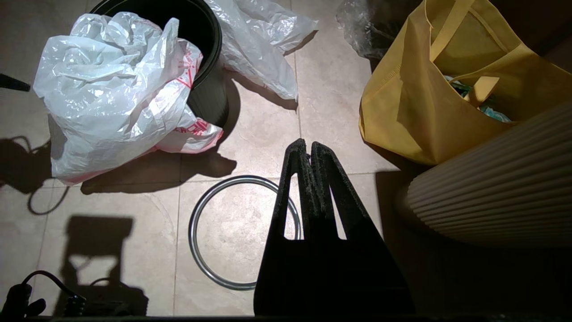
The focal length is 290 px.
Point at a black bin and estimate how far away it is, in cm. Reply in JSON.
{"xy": [199, 27], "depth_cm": 55.9}
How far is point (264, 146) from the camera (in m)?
0.735
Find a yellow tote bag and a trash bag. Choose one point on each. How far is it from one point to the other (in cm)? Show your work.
Yellow tote bag: pixel (457, 41), depth ≈ 49.8 cm
Trash bag: pixel (118, 69), depth ≈ 42.1 cm
Offset across the image ≈ 55.2 cm
Depth offset = 49.8 − 42.1 = 7.7 cm
Straight-line distance = √(offset across the image² + depth offset²) = √(55.2² + 7.7²) = 55.7 cm
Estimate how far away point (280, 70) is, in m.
0.729
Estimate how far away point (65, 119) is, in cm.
41.6
